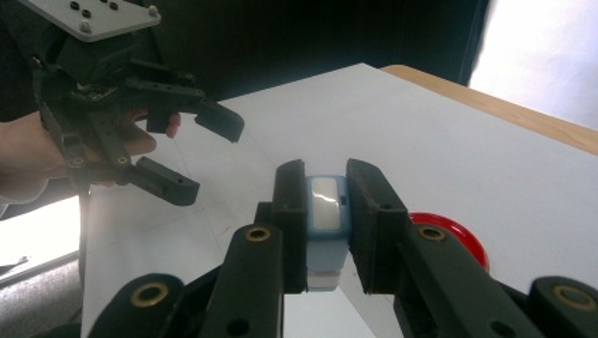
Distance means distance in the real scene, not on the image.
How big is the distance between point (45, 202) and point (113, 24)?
1522 mm

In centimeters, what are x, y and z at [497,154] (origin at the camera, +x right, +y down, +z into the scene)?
(22.5, -1.6, 34.5)

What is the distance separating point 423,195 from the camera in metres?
0.302

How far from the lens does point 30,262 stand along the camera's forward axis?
1.175m

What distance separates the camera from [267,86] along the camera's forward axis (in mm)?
1334

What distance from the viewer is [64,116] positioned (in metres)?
0.187

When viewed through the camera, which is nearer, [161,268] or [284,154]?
[161,268]

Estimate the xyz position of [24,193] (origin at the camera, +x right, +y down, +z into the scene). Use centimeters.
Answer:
(-21.6, 2.0, 24.0)

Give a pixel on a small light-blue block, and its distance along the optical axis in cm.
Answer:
(325, 217), 8.5 cm

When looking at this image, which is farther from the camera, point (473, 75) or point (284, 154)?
point (473, 75)

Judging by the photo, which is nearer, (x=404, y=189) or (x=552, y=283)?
(x=552, y=283)

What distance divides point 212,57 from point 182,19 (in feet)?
0.527

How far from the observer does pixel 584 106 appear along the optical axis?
1.311 metres

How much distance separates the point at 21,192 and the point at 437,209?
1.151 ft

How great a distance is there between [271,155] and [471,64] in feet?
4.935

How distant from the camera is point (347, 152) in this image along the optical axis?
37.0cm

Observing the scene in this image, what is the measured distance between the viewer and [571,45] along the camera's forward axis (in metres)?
1.257

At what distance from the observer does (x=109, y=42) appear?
19.3cm
